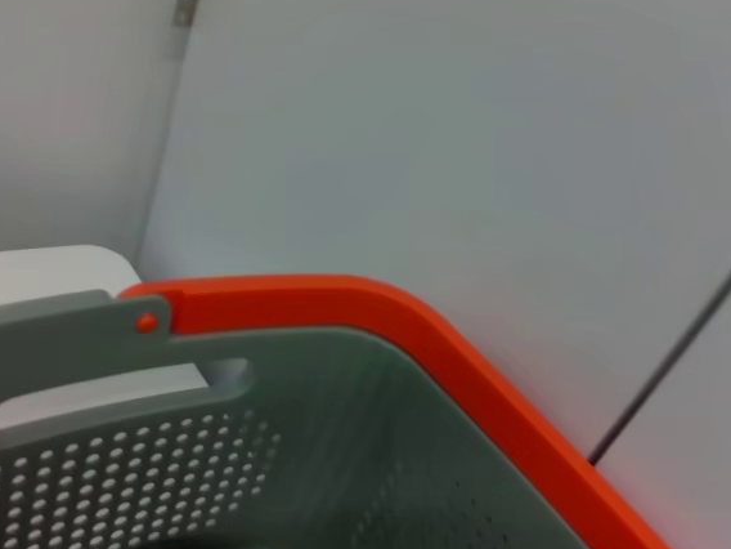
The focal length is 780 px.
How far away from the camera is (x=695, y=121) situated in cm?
28.9

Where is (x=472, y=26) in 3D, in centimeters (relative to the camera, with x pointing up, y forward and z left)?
(12.2, 38.5, -5.3)

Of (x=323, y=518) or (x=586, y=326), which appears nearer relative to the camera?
(x=586, y=326)

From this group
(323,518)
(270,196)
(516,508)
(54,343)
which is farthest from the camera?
(270,196)

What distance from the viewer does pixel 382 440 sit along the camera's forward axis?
1.303 ft

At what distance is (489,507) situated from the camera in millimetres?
353

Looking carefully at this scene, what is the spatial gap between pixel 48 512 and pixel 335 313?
0.502 feet

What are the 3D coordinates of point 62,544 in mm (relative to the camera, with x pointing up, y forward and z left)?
(-126, 369, 141)

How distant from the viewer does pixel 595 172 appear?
12.77 inches

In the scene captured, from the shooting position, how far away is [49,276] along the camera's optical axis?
0.58m

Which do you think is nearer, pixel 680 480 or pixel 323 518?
pixel 680 480

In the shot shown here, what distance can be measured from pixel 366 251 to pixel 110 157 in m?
0.30

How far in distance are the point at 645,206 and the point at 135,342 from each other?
207 millimetres

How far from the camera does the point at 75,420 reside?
0.33 m

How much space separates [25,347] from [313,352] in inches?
5.17

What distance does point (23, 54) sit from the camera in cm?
57.4

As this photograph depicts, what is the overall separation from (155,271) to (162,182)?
0.249ft

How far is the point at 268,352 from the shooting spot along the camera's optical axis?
35.6cm

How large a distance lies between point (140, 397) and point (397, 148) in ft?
0.62

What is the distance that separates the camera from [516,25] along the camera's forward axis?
1.180ft

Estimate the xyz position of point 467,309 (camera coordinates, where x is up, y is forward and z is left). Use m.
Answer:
(-0.018, 0.385, -0.051)

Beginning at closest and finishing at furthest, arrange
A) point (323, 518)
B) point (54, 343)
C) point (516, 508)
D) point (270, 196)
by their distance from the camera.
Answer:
point (54, 343) < point (516, 508) < point (323, 518) < point (270, 196)

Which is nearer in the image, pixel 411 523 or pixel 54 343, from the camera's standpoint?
pixel 54 343
